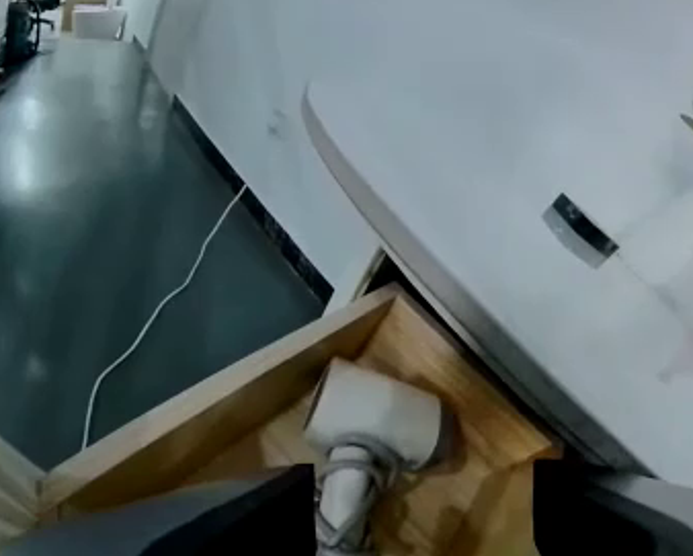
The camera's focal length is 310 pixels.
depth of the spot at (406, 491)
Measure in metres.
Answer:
about 0.237 m
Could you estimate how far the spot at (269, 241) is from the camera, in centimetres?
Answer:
about 127.2 cm
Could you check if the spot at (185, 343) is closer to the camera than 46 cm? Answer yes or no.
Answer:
no
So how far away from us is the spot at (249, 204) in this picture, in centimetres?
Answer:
about 134.2 cm
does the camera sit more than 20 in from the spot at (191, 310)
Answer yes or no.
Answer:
yes
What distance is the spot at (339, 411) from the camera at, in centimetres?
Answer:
about 22.2 cm
